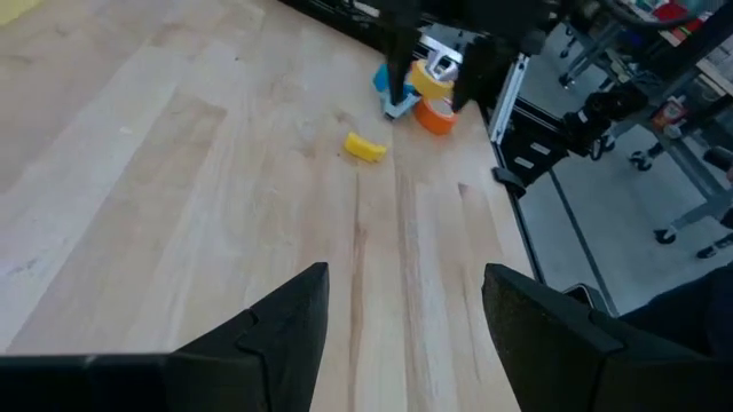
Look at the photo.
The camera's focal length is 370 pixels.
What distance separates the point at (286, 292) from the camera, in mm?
The camera is 84 mm from the point at (286, 292).
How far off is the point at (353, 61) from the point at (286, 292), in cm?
Estimated: 51.1 cm.
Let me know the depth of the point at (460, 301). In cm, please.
Depth: 35.3 cm.
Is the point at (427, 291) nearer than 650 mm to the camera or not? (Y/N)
Y.
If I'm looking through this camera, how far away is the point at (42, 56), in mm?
295 mm from the camera.
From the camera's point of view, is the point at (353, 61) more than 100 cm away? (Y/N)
N.
